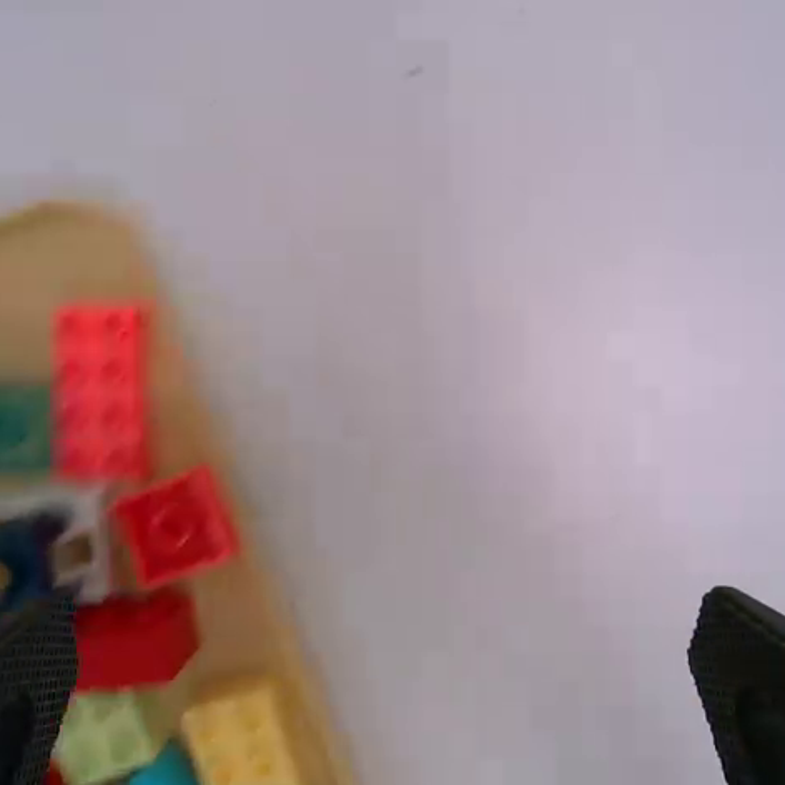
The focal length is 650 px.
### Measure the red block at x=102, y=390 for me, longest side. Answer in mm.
62 mm

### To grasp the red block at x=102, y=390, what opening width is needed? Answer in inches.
1.3 in

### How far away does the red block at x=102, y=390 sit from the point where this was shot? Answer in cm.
22.9 cm

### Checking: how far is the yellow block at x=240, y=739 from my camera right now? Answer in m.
0.221 m

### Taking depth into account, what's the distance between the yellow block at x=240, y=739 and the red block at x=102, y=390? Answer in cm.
13.0 cm

